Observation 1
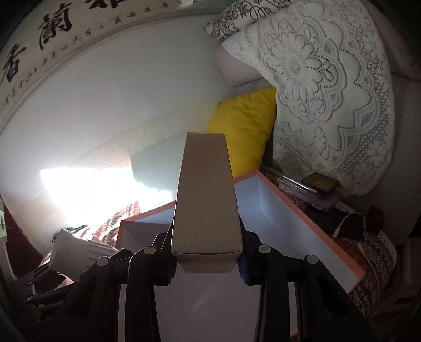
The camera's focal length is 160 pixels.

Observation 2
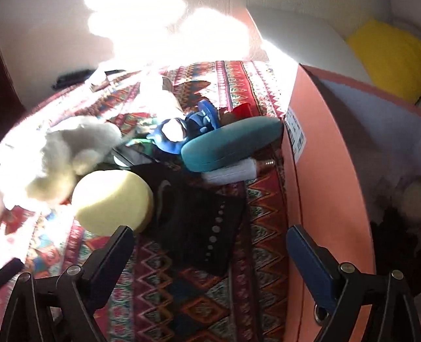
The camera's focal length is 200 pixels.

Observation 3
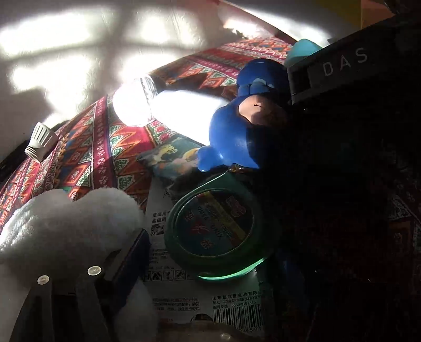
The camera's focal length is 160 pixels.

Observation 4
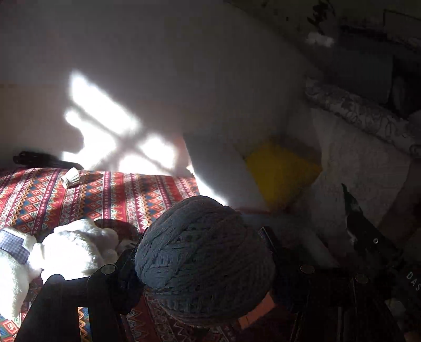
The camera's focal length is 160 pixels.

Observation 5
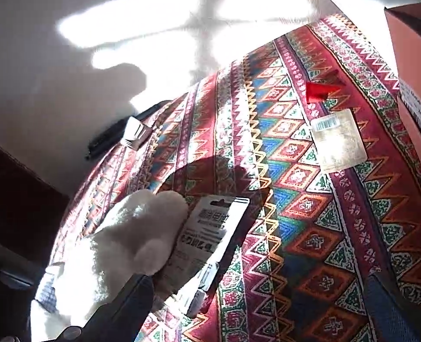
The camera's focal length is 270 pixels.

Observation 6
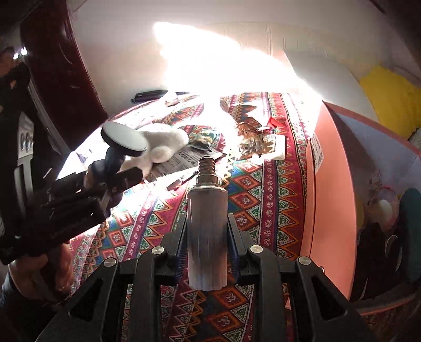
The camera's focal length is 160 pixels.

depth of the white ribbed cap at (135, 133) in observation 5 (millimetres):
578
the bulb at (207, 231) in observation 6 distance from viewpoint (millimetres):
101
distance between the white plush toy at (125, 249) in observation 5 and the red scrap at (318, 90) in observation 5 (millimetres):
316
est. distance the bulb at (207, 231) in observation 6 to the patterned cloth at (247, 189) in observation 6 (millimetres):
183
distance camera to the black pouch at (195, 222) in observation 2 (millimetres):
218
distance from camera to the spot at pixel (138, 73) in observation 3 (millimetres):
394
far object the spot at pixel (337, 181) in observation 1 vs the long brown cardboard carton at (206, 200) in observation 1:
spot at pixel (337, 181) in observation 1
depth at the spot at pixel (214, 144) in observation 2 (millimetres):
233
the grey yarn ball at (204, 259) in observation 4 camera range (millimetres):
67
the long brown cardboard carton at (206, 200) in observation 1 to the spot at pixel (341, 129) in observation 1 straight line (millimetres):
370
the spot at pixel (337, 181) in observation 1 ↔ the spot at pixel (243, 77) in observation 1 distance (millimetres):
524
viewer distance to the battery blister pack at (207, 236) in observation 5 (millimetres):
299
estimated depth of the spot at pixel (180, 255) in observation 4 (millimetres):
67
